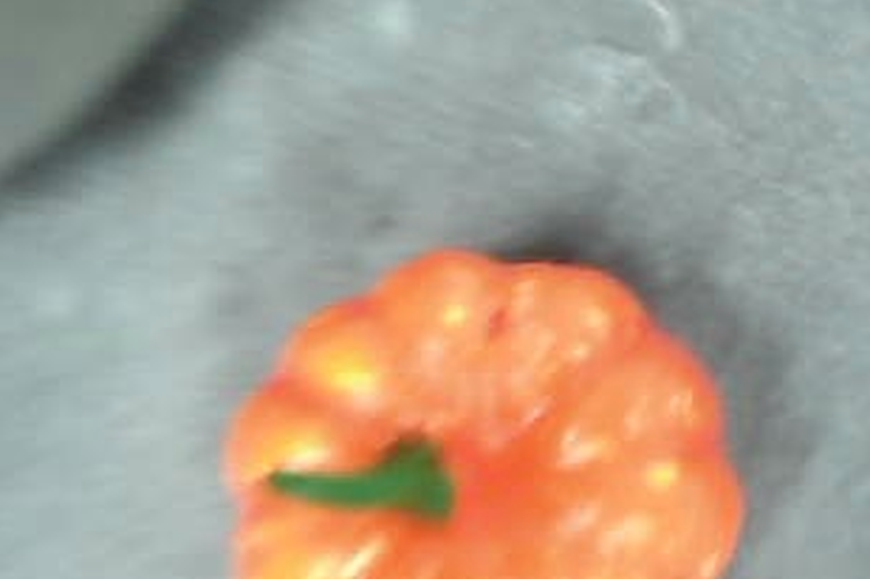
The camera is 24.1 cm above the work surface.
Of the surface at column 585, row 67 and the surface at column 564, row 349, the surface at column 585, row 67 is lower.
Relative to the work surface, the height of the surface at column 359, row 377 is 4.9 cm.
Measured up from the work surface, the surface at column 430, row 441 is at 5.2 cm.
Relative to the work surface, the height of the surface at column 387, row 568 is 5.2 cm.
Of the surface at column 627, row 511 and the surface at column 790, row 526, the surface at column 790, row 526 is lower.
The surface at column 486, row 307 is 4.8 cm above the work surface.
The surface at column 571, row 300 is 4.7 cm above the work surface.
